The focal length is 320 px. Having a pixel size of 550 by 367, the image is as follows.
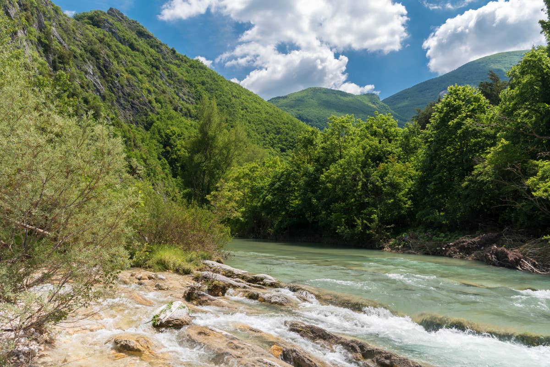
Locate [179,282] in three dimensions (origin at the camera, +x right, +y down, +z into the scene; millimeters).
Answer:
(-3075, 3193, 10312)

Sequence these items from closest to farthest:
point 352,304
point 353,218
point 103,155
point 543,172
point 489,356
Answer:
point 103,155 → point 489,356 → point 352,304 → point 543,172 → point 353,218

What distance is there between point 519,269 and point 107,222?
58.2 ft

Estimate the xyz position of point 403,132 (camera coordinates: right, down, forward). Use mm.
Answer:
(13728, -5457, 34062)

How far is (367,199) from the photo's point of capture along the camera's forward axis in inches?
1147

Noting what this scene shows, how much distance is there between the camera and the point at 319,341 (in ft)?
20.4

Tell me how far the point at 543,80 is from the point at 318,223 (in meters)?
22.7

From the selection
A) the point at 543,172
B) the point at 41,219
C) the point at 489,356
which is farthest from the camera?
the point at 543,172

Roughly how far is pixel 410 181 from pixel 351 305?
21.8 m

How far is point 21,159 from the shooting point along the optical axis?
371 centimetres

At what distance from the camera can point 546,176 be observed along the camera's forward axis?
48.1ft

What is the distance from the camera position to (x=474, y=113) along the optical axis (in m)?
23.7

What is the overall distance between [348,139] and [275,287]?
26.6m

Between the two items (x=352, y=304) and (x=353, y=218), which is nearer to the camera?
(x=352, y=304)

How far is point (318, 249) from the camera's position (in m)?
26.7

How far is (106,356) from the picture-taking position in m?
4.79

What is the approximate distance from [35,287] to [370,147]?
30639mm

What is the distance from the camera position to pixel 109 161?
4.66m

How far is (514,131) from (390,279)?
1361cm

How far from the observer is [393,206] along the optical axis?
27.6 m

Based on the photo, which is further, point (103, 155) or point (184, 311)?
point (184, 311)

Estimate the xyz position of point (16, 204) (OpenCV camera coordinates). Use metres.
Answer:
(-2.97, 0.25, 3.67)
